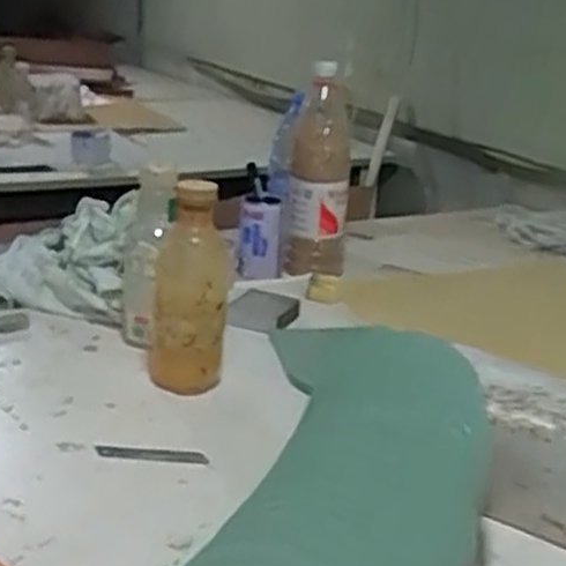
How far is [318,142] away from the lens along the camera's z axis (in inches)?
49.20

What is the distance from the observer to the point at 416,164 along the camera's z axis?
2.077 m

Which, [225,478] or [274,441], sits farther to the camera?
[274,441]

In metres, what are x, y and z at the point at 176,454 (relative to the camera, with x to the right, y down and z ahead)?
(-0.096, 0.154, 0.780)

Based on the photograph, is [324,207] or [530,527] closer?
[530,527]

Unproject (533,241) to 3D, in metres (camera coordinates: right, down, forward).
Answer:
(0.446, -0.073, 1.557)

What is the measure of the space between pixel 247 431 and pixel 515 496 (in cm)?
27.0

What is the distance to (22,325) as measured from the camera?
3.364ft

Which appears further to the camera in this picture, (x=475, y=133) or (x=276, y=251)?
(x=475, y=133)

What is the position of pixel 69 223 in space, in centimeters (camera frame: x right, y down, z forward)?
(-28.8, -8.0, 118.6)

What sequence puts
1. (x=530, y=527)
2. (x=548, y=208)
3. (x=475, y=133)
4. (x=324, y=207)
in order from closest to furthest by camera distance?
(x=530, y=527), (x=324, y=207), (x=548, y=208), (x=475, y=133)

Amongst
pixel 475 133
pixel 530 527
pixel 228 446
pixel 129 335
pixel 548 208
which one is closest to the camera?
pixel 530 527

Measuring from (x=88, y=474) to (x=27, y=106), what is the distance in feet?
5.306

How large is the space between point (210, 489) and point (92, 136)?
1.416 meters

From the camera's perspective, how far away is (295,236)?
1.315m

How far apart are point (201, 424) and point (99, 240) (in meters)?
0.355

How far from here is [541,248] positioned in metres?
1.524

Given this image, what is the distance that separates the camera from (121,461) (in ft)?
2.519

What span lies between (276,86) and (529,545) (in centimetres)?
202.4

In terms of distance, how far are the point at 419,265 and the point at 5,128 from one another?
1.096 meters

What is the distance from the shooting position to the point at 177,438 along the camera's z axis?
808 millimetres

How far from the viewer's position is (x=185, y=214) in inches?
33.49

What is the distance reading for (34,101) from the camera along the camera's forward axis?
7.468 ft
